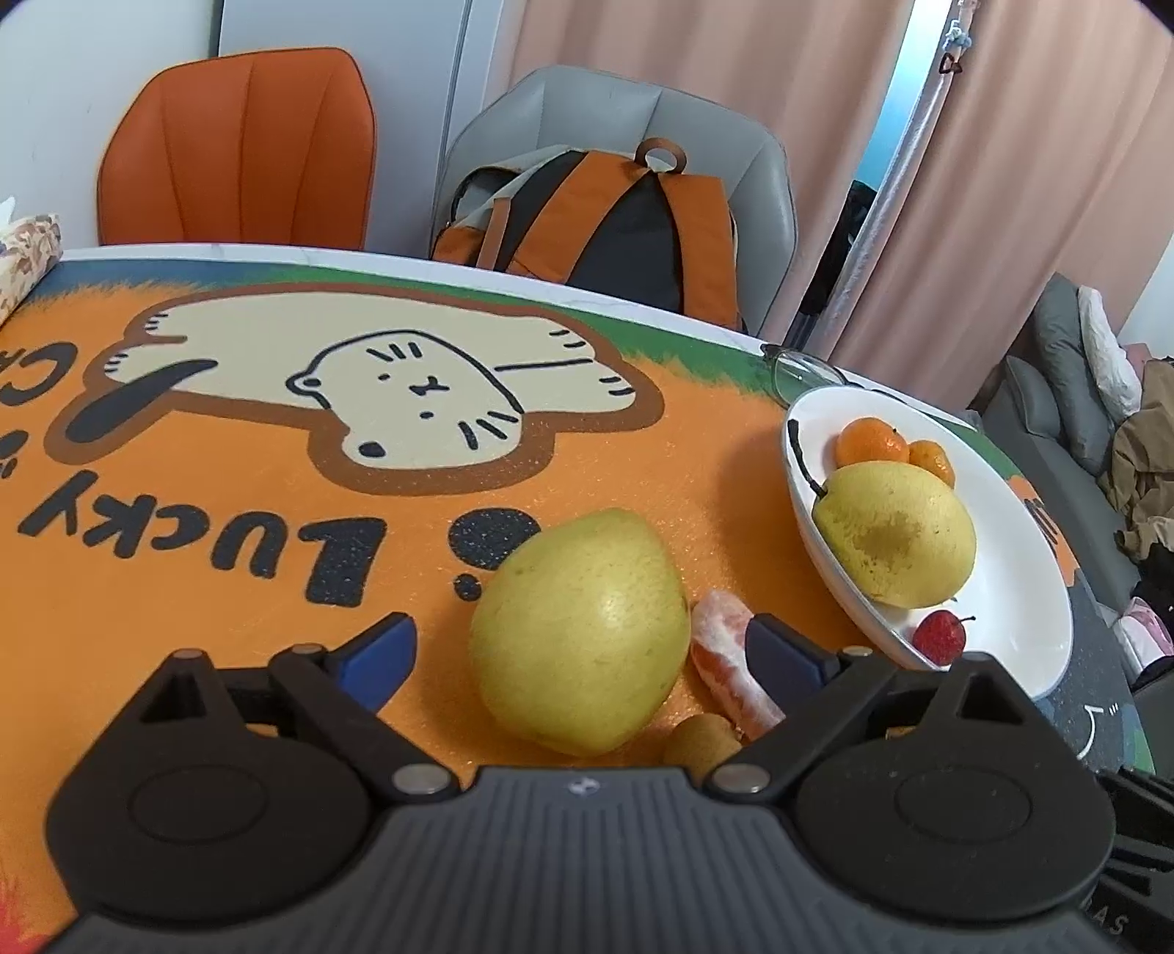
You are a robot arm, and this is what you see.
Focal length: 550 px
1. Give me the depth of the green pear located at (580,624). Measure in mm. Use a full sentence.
The z-distance from the camera to the green pear located at (580,624) is 127 mm.
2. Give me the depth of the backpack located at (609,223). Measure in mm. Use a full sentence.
The z-distance from the camera to the backpack located at (609,223) is 565 mm.
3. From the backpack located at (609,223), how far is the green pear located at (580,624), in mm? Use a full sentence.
Going straight from the backpack located at (609,223) to the green pear located at (580,624) covers 550 mm.
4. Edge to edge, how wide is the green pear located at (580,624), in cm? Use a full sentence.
The physical width of the green pear located at (580,624) comes out to 5.8 cm.
